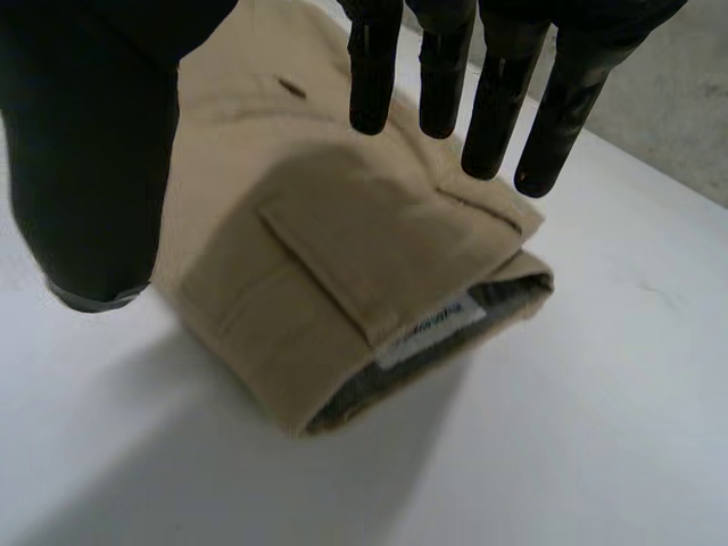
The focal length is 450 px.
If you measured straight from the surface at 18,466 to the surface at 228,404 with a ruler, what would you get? Somewhere around 54 millimetres.
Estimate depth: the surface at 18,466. It's 112 millimetres away.
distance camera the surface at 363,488 Somewhere near 136 millimetres.
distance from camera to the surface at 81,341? About 139 millimetres from the camera.
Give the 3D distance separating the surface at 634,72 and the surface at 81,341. 683 millimetres
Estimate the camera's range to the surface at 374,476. It's about 140 millimetres away.
